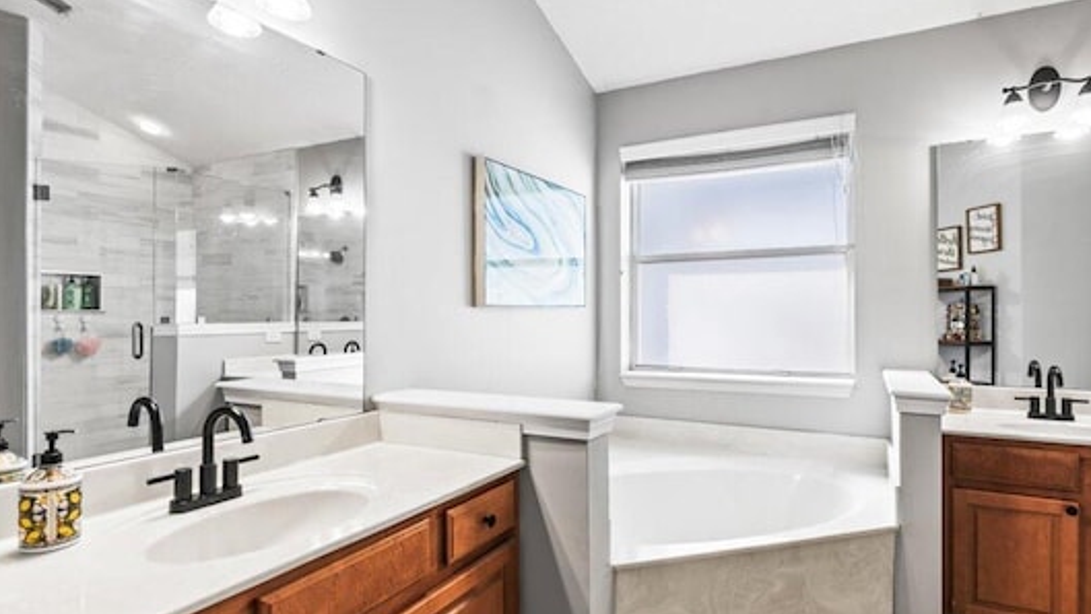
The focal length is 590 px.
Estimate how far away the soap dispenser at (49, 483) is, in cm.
106.6
